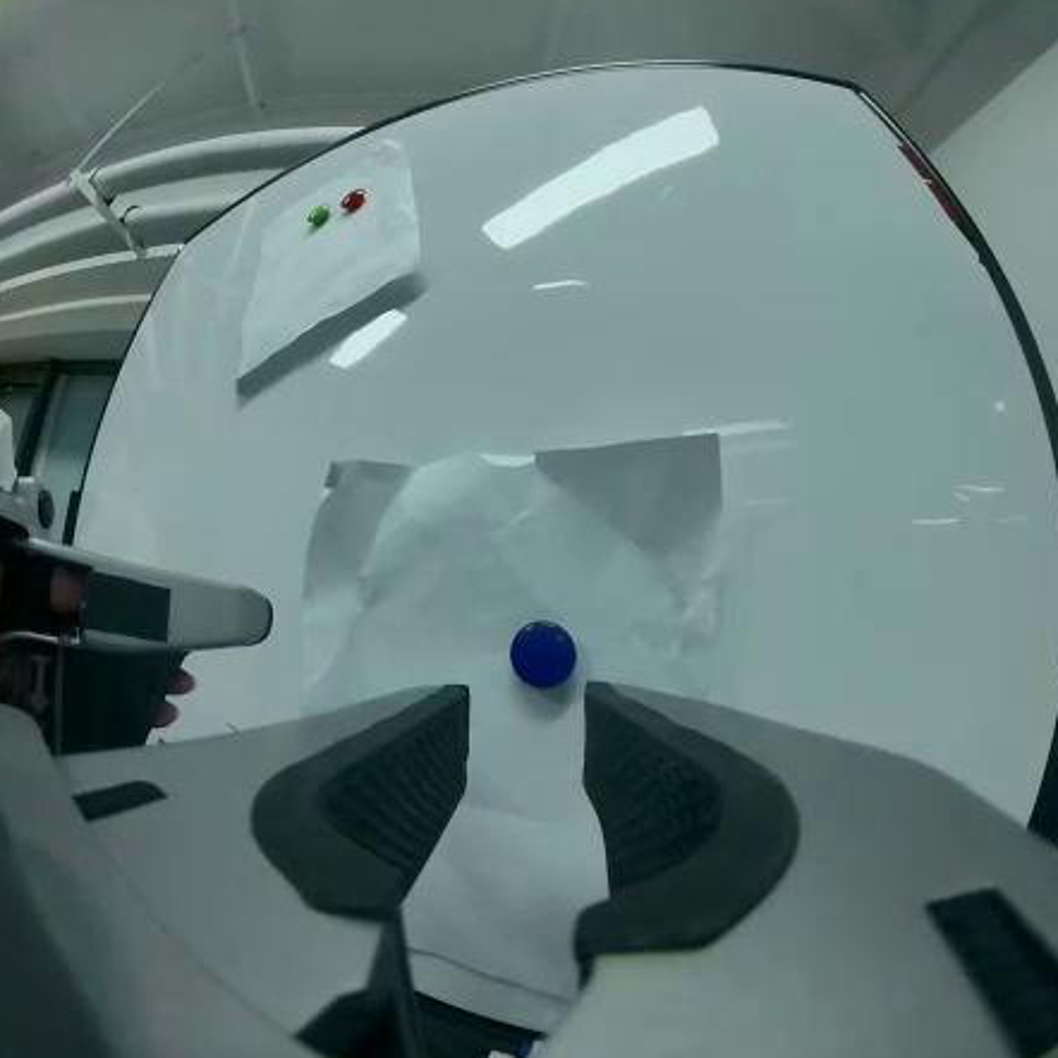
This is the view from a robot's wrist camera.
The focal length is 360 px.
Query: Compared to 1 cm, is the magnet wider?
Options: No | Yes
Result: Yes
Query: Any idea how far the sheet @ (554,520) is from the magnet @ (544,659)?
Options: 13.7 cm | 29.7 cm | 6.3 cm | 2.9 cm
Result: 6.3 cm
